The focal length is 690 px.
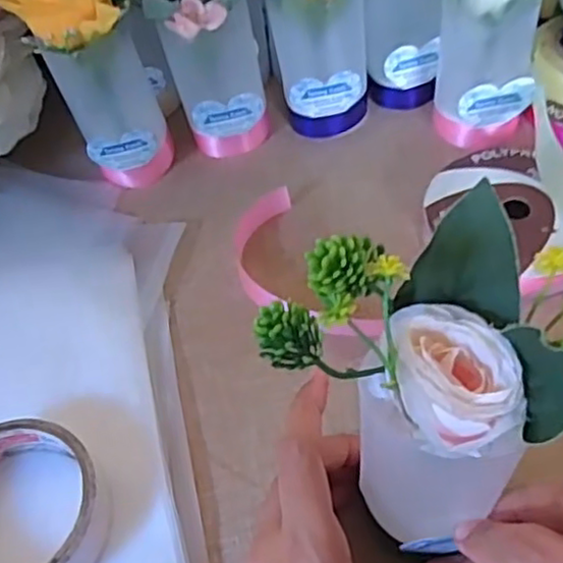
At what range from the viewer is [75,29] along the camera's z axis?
0.365 meters

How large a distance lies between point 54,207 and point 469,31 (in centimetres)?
27.9

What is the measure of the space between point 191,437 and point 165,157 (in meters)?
0.209

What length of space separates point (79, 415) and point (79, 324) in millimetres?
63

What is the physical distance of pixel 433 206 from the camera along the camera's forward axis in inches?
15.69

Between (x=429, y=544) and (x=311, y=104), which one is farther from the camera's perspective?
(x=311, y=104)

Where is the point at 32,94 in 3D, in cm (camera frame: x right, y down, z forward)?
(-16.6, -12.4, 44.7)

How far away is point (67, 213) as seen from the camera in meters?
0.448

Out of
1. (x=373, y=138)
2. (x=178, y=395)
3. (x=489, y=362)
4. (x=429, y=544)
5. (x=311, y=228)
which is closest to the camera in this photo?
(x=489, y=362)

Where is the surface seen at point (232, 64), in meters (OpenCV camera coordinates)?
(-0.032, -0.139, 0.443)

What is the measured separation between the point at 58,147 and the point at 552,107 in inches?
12.68

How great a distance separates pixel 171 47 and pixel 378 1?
131 millimetres

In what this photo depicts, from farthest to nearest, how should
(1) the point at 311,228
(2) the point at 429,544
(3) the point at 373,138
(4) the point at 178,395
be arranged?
(3) the point at 373,138, (1) the point at 311,228, (4) the point at 178,395, (2) the point at 429,544

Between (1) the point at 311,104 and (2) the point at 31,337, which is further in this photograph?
(1) the point at 311,104

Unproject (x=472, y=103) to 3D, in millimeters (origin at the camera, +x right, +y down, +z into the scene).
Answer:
(112, -105, 420)

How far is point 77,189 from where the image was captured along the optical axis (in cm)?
46.5

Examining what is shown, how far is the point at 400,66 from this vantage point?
0.454 metres

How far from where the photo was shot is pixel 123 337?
14.96 inches

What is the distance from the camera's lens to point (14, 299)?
1.314ft

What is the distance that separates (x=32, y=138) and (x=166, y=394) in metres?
0.221

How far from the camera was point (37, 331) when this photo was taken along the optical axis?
1.263 feet

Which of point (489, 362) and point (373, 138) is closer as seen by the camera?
point (489, 362)

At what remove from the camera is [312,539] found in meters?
0.249
